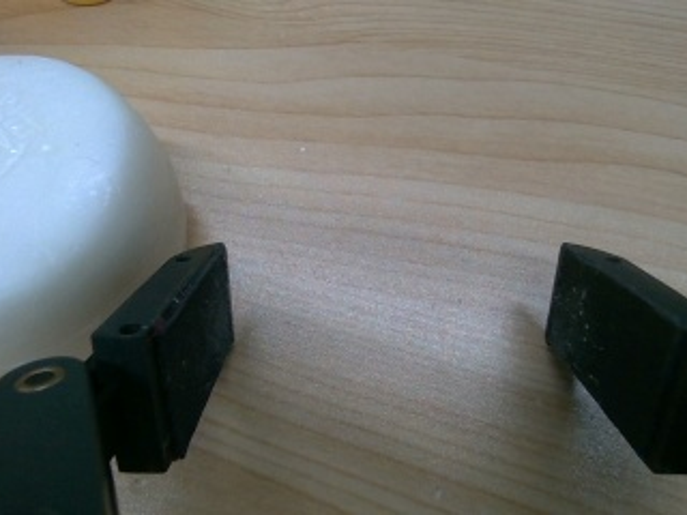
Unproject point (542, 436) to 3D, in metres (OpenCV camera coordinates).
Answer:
(0.041, 0.037, 0.094)

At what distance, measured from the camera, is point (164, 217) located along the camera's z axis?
0.09 m

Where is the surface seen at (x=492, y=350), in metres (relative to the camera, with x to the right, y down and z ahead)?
(0.033, 0.021, 0.103)

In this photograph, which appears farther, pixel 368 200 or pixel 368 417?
pixel 368 200

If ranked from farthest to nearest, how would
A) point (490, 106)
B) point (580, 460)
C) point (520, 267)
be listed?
point (490, 106)
point (520, 267)
point (580, 460)

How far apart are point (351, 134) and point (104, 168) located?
2.71 inches

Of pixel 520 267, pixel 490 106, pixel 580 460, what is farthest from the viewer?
pixel 490 106

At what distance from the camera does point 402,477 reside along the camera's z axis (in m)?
0.09

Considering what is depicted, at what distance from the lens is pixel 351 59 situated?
0.15 metres

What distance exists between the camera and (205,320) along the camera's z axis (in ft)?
0.26

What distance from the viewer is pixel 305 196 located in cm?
12.3

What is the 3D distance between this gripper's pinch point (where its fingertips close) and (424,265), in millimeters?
10

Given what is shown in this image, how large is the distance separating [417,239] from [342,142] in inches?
1.45

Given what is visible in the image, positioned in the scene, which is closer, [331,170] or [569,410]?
[569,410]

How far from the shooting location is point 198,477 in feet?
0.30

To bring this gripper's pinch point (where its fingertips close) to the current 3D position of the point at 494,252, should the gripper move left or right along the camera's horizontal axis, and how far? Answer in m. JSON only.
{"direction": "right", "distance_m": 0.027}

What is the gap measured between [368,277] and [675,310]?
0.205 feet

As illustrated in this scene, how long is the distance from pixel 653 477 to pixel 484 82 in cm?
11.2

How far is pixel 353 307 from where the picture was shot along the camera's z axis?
108 mm

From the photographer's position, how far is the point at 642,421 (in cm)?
6.8

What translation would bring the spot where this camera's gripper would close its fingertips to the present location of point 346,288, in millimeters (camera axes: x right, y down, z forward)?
(-10, 1, -2)

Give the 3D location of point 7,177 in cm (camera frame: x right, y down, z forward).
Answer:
(-6.0, -1.4, 8.3)

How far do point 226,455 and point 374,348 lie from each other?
0.123 feet

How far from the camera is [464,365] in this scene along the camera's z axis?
0.10m

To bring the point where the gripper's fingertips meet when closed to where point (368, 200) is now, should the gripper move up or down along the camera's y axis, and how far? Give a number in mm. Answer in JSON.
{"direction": "up", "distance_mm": 21}

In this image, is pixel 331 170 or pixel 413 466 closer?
pixel 413 466

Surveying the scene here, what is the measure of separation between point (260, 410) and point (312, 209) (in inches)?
2.02
